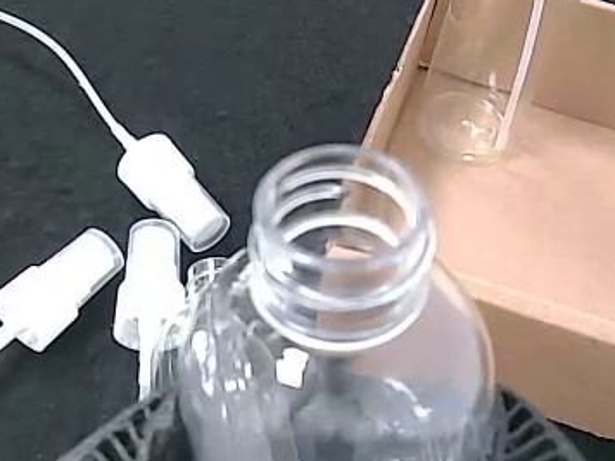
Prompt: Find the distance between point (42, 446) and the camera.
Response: 0.240 metres

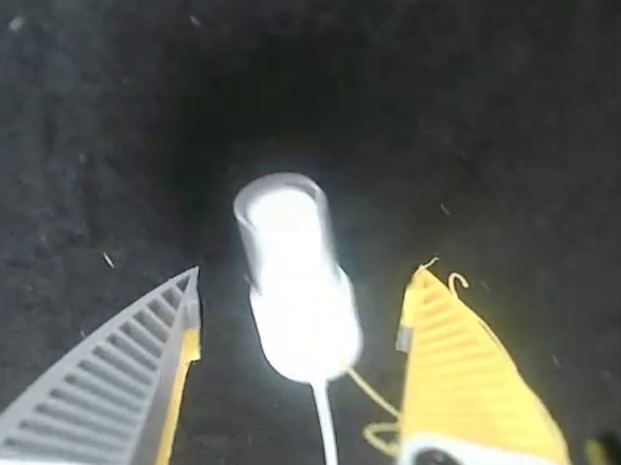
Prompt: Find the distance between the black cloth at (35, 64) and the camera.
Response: 0.092 metres

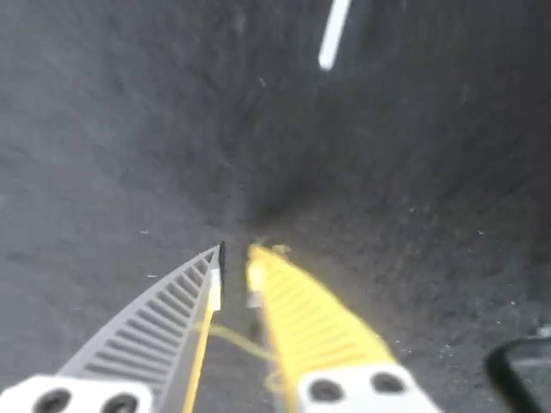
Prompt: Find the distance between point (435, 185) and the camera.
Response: 0.123 metres

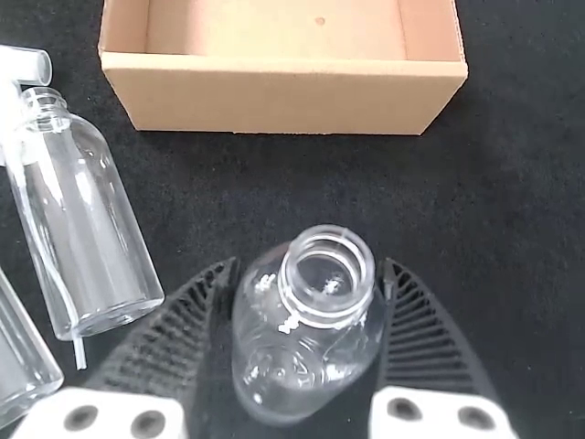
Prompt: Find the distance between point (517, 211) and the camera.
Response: 0.217 metres

